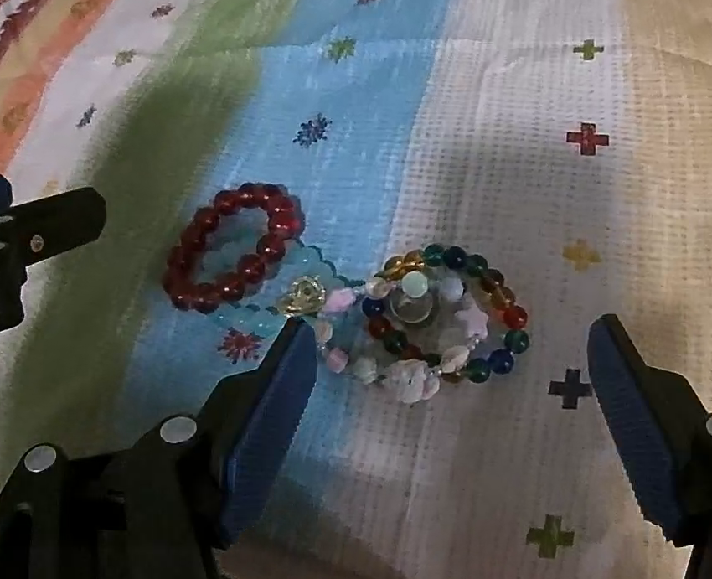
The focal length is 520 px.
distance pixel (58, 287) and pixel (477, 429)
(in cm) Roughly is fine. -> 24 centimetres.
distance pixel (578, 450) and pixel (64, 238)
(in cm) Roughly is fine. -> 19 centimetres.
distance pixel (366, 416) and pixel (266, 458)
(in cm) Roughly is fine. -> 11 centimetres.
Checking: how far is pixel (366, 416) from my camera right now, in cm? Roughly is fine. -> 20 centimetres.
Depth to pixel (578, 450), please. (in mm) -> 170 millimetres.
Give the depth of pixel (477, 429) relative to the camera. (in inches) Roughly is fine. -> 7 inches.
